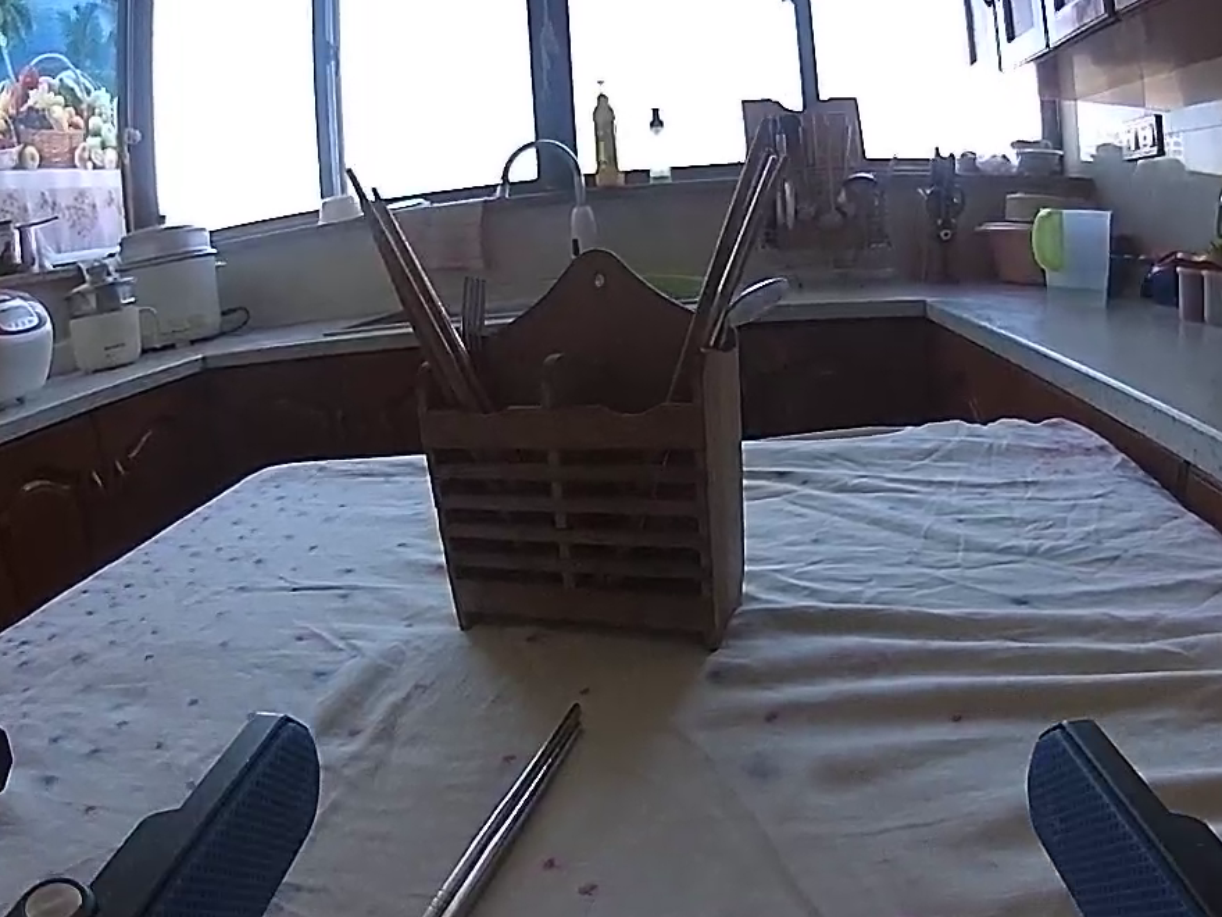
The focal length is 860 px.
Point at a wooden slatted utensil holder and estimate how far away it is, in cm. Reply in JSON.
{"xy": [592, 500], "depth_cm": 39.5}
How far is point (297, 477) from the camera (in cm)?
74.5
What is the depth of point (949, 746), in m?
0.301
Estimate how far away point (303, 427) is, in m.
1.588
